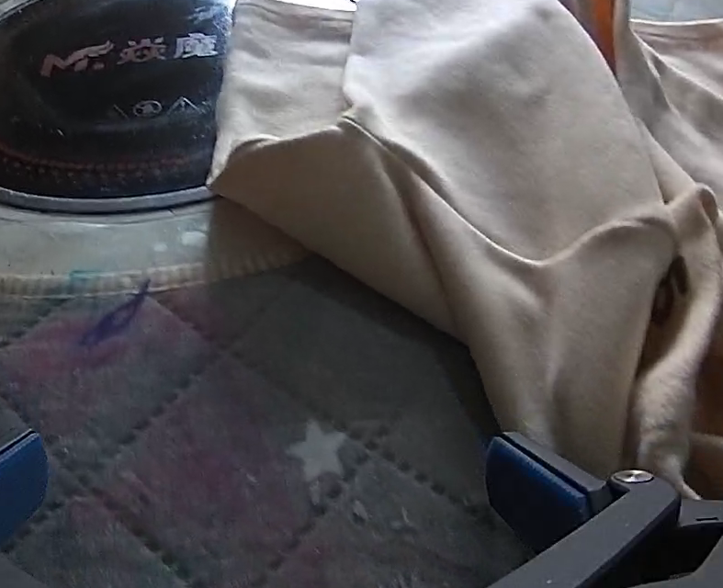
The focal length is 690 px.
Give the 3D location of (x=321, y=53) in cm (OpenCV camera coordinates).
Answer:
(-1.7, -11.3, 30.8)

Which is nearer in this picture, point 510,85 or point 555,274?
point 555,274

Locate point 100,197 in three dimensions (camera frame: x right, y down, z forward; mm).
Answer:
(-96, -36, 238)

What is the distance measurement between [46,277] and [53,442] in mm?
64

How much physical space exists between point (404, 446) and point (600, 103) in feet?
0.397

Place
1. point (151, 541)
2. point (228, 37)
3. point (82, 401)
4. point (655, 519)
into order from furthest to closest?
1. point (228, 37)
2. point (82, 401)
3. point (151, 541)
4. point (655, 519)

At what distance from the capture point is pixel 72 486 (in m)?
0.160

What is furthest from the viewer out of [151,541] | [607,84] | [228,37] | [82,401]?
[228,37]

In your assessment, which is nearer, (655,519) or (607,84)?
(655,519)

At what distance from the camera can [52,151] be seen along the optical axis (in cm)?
25.8

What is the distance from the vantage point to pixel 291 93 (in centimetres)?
28.3

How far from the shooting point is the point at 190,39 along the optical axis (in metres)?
0.321

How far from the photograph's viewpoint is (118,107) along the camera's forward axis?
0.918 feet

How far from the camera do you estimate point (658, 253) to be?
0.529 feet

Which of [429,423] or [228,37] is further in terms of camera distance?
[228,37]

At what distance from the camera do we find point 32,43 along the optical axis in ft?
1.040

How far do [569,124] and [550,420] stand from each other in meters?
0.099

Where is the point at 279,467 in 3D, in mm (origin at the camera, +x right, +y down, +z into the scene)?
(-20, 44, 170)

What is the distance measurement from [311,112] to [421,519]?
174 mm

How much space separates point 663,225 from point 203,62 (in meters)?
0.230

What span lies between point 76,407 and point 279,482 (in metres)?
0.061

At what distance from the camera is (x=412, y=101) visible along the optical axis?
249 mm

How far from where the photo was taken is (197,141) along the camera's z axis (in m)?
0.265
